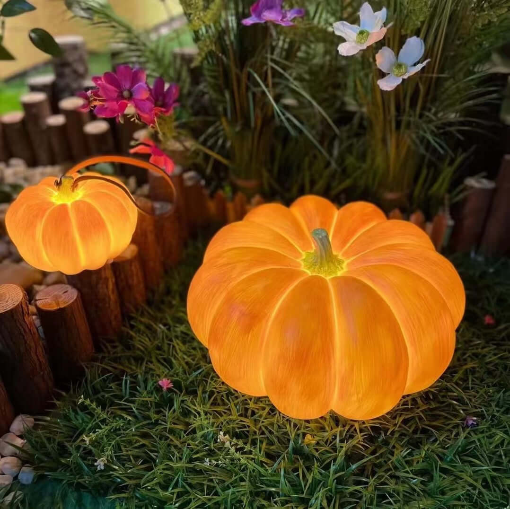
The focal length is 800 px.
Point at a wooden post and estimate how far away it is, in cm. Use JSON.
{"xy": [64, 329], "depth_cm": 95.0}
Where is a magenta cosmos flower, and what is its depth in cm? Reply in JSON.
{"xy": [123, 92], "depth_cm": 95.3}
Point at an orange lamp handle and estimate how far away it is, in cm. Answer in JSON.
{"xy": [117, 184], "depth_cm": 94.1}
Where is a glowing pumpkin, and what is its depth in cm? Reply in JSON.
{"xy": [326, 308], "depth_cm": 85.3}
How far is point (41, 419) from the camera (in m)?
0.955
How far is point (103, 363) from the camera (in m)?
1.003
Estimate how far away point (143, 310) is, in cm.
108.0
